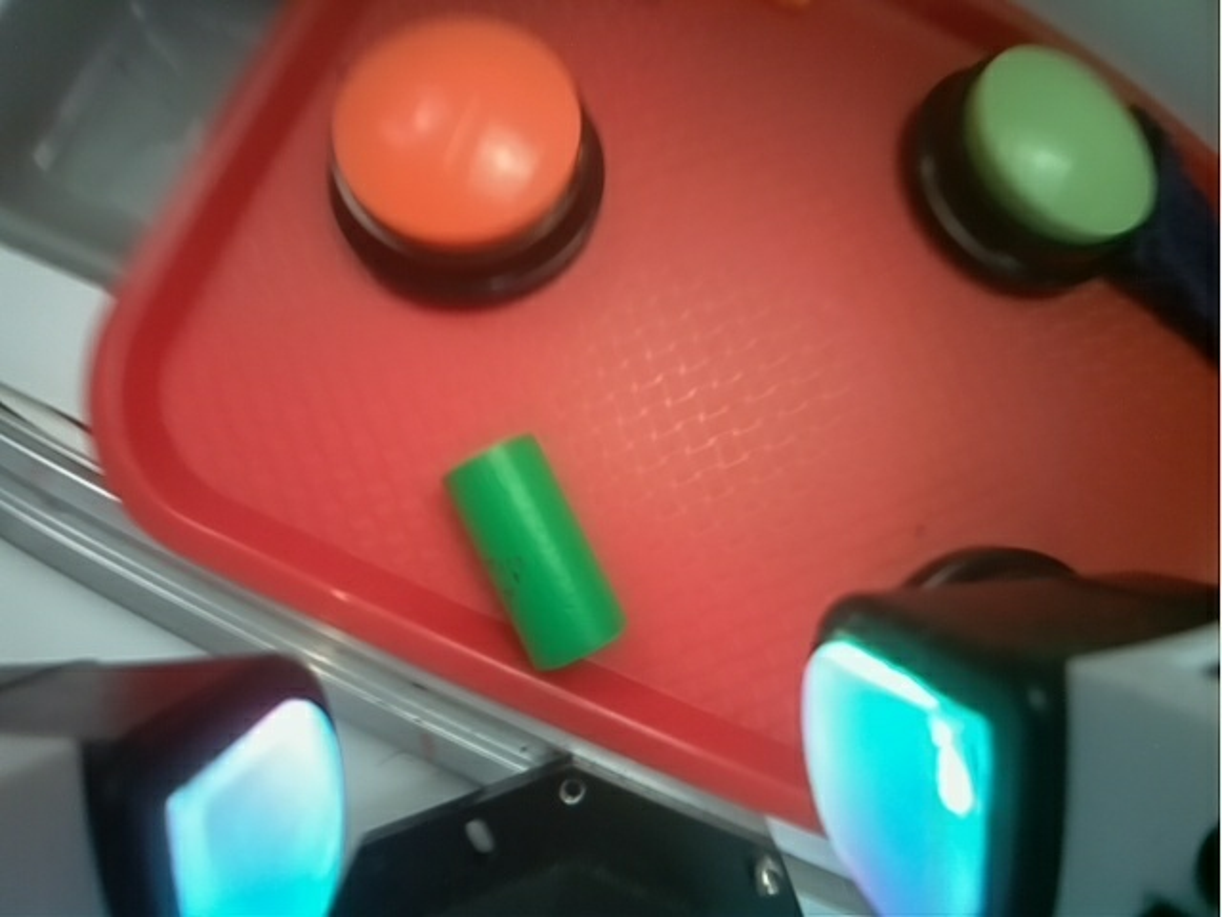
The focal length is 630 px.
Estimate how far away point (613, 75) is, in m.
0.218
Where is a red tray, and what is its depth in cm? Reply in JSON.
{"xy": [249, 402], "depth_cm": 19.8}
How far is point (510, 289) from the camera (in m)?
0.199
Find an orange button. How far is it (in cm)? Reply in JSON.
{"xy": [457, 128], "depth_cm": 17.5}
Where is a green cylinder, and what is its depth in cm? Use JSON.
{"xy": [533, 553], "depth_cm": 17.5}
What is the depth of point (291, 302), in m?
0.203
